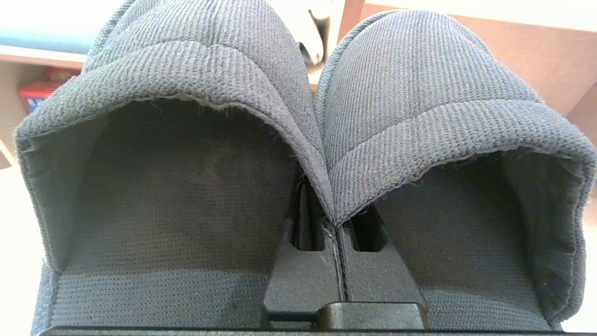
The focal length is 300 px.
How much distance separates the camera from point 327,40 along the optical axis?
0.685 metres

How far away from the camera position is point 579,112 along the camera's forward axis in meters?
1.284

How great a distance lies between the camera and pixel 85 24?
60.4 cm

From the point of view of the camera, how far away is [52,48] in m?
0.623

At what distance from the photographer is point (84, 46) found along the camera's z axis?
2.024 feet

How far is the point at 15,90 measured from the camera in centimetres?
77.2
